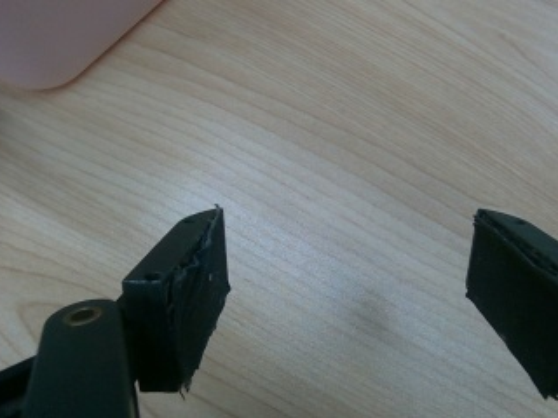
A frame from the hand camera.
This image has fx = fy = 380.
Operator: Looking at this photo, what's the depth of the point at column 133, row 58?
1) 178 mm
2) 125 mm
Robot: 1) 178 mm
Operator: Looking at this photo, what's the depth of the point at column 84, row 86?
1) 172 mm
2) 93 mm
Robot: 1) 172 mm
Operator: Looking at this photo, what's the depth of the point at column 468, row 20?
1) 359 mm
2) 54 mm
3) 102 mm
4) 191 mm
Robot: 4) 191 mm
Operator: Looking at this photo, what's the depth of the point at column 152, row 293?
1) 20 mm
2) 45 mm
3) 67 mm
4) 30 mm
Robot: 3) 67 mm
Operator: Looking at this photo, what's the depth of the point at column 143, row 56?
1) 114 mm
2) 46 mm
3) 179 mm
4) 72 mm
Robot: 3) 179 mm
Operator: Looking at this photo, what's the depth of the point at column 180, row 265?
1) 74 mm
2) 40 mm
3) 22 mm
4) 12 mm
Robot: 1) 74 mm
